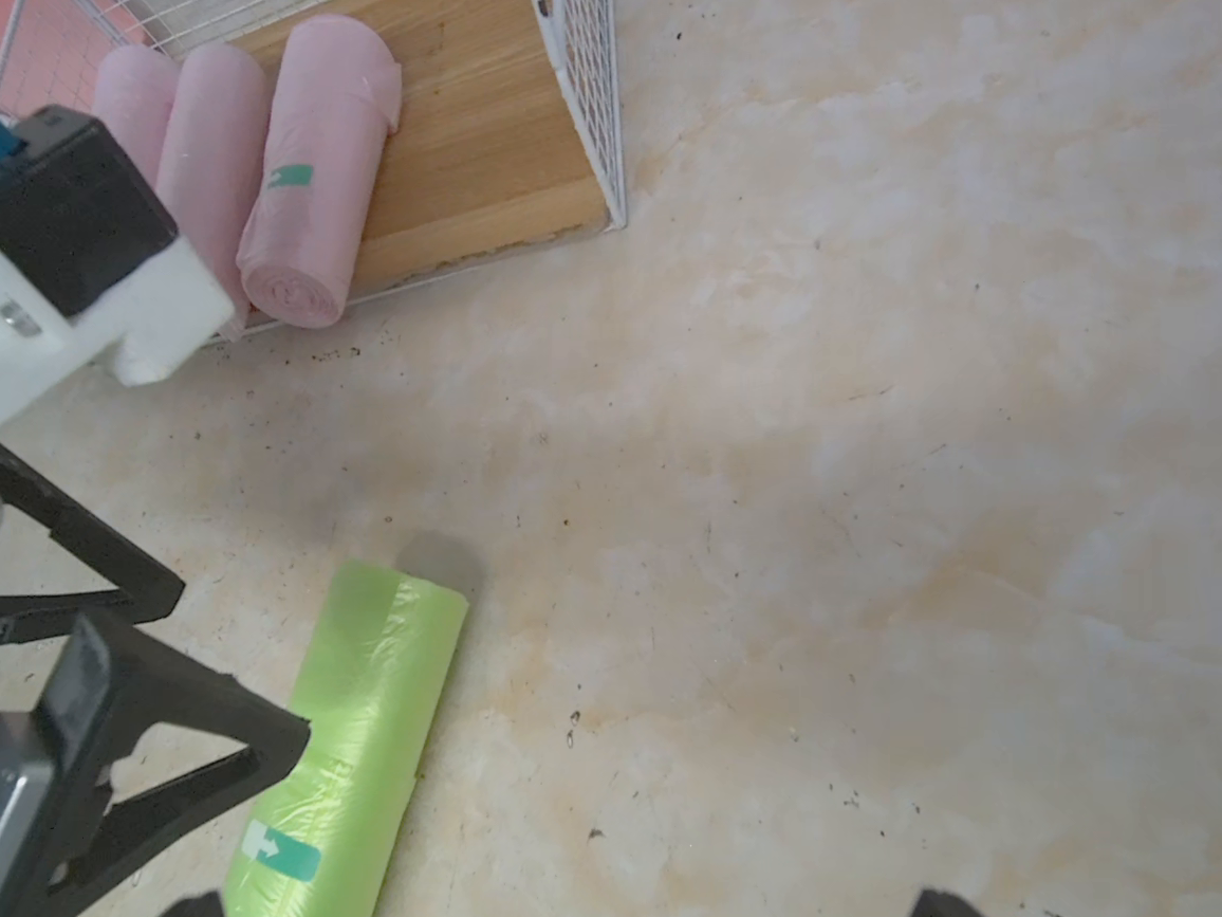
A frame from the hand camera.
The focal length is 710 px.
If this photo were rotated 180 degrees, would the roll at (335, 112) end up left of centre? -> No
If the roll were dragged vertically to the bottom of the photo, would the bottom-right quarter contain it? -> No
